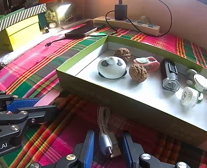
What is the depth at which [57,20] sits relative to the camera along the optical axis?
47.6cm

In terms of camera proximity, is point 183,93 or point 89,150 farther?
point 183,93

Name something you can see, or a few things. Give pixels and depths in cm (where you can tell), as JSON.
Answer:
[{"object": "black flashlight", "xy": [169, 76], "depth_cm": 16.3}, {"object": "coiled white USB cable", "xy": [105, 129]}, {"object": "box", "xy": [166, 127], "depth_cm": 10.7}, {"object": "white panda-like gadget", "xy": [112, 67], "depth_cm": 18.2}]

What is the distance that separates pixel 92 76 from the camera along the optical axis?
0.634 feet

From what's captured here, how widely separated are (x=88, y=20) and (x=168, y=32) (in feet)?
1.155

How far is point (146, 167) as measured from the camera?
0.059 metres

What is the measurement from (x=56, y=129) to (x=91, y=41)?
0.250 metres

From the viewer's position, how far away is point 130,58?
0.231 m

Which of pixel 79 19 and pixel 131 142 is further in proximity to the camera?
pixel 79 19

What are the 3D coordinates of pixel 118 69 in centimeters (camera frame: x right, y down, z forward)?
(2.2, -2.2, 18.2)

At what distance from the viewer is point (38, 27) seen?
1.343 ft

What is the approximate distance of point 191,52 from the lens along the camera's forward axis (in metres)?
0.300

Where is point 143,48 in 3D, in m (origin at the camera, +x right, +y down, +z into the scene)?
(0.076, -0.072, 0.219)

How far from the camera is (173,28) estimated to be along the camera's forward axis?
1.340ft

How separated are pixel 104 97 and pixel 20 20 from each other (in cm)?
43.4

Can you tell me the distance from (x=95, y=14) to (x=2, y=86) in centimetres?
54.0

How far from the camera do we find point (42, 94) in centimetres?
17.1
